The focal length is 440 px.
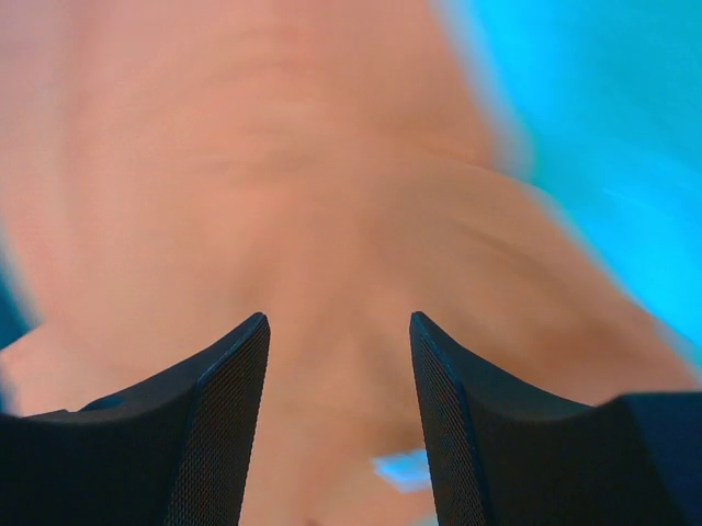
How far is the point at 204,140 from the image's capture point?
24.3cm

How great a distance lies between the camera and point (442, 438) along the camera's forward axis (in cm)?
9.5

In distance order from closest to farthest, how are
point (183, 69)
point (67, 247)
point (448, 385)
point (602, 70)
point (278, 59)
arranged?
point (448, 385), point (602, 70), point (278, 59), point (183, 69), point (67, 247)

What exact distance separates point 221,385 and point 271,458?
0.196 meters

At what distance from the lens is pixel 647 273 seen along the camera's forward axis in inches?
7.15

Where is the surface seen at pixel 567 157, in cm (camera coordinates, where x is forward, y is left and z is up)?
(18.5, -9.2, 4.7)

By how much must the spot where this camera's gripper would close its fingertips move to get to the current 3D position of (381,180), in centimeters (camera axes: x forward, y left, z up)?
(6.3, -1.9, 6.1)

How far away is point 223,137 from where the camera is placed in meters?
0.239

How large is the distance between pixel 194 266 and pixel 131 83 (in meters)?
0.114

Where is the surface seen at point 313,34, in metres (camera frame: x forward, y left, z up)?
(0.210, 0.020, 0.113)

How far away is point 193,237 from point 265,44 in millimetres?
115

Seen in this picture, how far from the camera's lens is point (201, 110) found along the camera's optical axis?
240mm

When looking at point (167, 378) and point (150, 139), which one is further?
point (150, 139)

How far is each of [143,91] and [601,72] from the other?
239mm

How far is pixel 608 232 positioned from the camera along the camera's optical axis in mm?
184

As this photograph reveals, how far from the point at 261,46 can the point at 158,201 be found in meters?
0.110

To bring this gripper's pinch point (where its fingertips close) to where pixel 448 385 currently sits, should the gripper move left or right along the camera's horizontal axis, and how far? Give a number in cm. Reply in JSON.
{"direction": "right", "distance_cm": 2.5}

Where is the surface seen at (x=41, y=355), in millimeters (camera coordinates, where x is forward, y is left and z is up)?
(326, 237, -68)

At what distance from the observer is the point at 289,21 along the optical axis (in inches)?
8.41

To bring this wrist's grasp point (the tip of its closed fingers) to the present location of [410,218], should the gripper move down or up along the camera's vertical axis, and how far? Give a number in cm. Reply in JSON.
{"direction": "up", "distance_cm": 4.2}

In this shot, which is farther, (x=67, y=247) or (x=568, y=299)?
(x=67, y=247)

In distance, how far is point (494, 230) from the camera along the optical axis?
7.75 inches

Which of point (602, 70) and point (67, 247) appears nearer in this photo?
point (602, 70)

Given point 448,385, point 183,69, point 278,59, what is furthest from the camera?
point 183,69

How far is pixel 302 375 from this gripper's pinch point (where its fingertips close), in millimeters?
111

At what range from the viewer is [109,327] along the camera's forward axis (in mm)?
296

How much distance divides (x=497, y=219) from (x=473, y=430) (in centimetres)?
14.2
